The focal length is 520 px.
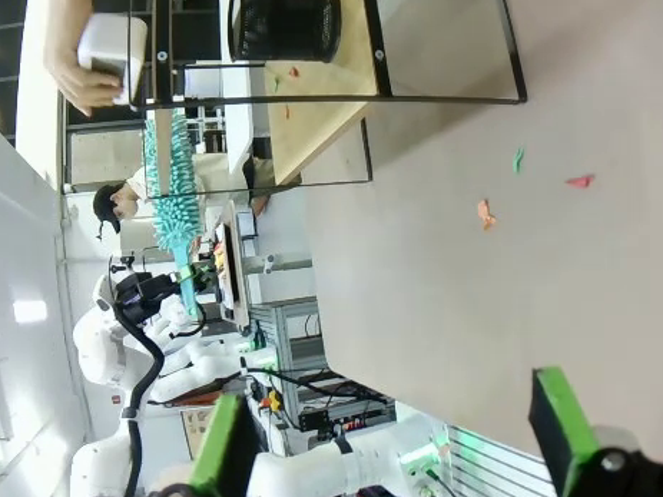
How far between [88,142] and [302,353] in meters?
4.75

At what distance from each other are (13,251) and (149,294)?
12.304ft

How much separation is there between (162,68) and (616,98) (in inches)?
14.03

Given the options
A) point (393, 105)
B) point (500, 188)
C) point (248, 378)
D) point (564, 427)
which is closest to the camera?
point (564, 427)

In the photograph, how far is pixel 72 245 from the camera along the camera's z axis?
5.53 m

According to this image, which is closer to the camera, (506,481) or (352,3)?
(352,3)

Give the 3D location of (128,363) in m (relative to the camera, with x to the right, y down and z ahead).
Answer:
(-0.428, 0.239, 1.008)

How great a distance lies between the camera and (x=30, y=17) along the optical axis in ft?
15.59

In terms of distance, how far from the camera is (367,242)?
0.90m

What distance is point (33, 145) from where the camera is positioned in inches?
194.40

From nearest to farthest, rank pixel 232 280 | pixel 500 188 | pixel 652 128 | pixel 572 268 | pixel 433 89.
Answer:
pixel 652 128
pixel 572 268
pixel 500 188
pixel 433 89
pixel 232 280

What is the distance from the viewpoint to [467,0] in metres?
0.53

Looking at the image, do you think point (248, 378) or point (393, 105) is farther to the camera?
point (248, 378)

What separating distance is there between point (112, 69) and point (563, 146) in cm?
45.7

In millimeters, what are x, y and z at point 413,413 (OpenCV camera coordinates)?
(176, 366, 1094)

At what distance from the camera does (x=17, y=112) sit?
190.43 inches

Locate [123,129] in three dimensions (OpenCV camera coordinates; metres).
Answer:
(-2.618, -1.458, 5.990)

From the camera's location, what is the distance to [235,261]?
233.0 centimetres

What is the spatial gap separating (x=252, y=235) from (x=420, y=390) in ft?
15.45

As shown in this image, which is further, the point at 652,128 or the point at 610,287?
the point at 610,287

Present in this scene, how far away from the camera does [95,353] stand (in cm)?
95.6

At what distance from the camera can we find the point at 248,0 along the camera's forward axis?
0.44m

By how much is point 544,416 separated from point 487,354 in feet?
1.56
